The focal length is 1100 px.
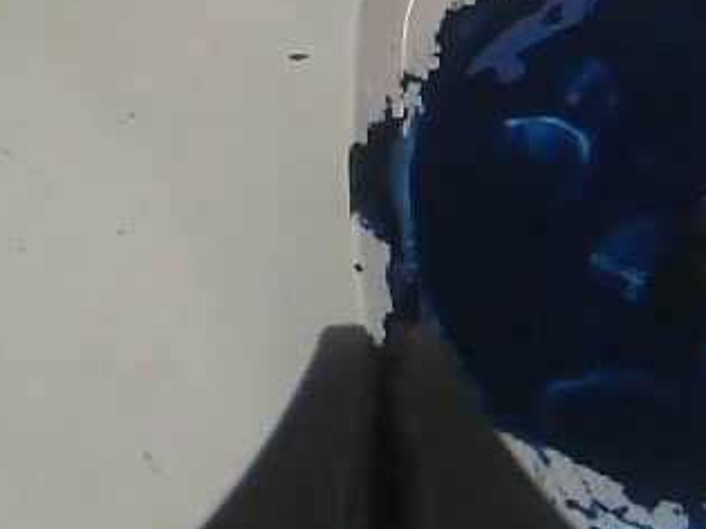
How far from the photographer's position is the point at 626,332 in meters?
0.344

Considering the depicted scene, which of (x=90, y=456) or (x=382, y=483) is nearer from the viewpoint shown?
(x=382, y=483)

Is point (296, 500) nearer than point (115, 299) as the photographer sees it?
Yes

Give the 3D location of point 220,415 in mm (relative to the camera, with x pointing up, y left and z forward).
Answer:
(-44, 39, 339)

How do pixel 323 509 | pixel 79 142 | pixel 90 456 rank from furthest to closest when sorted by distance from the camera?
1. pixel 79 142
2. pixel 90 456
3. pixel 323 509

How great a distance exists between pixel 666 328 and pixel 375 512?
0.270 meters

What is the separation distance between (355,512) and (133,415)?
0.868ft

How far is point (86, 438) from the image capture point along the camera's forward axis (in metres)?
0.337

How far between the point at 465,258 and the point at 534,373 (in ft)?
0.138

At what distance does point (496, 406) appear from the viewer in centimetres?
33.5

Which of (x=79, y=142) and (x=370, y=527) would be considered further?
(x=79, y=142)

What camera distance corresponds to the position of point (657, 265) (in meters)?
0.353

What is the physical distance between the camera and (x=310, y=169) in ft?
1.234

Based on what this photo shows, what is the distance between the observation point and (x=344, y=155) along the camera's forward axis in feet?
1.240

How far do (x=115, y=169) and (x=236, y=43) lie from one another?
0.066 m

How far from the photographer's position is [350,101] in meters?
0.387

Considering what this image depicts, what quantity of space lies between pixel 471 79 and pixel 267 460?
1.002 ft

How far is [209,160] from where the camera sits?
1.240 ft

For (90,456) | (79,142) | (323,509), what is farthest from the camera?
(79,142)

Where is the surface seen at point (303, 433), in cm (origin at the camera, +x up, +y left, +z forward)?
(-1.4, 0.4, 9.4)

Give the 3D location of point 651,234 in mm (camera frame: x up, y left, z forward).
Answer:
(10, -96, 358)

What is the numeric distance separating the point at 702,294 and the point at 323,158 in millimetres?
131

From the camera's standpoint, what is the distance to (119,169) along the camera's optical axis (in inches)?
14.83
